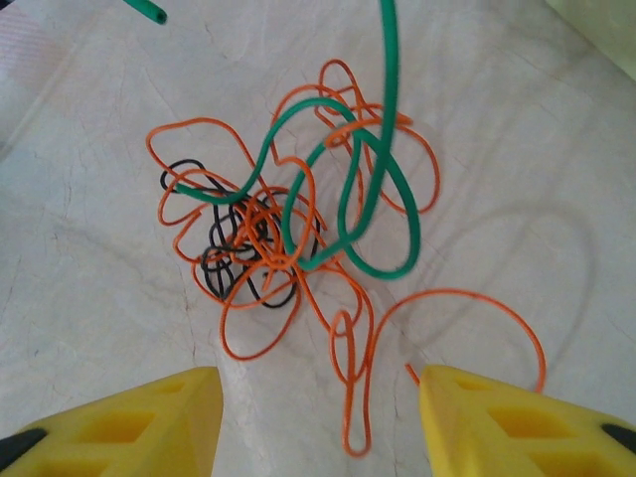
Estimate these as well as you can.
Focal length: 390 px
What's the camera's distance to the spot at pixel <454, 355>?
a: 3.8 centimeters
b: 5.9 centimeters
c: 14.2 centimeters
d: 9.2 centimeters
c: 14.2 centimeters
Which sits closer to the camera, the spot at pixel <140, 274> or the spot at pixel <66, 172>, in this frame?
a: the spot at pixel <140, 274>
b: the spot at pixel <66, 172>
a: the spot at pixel <140, 274>
Are the camera and the spot at pixel <447, 15> separated by more than 50 centimeters?
a: Yes
b: No
b: No
distance camera the spot at pixel <416, 66>
a: 19.7 centimeters
b: 41.1 centimeters
a: 19.7 centimeters
